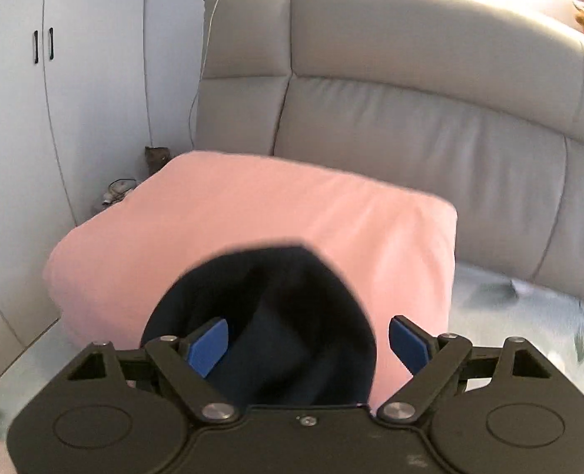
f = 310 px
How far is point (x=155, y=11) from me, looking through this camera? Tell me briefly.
Close to 38 in.

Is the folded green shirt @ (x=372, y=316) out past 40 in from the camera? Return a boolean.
I can't see the folded green shirt here.

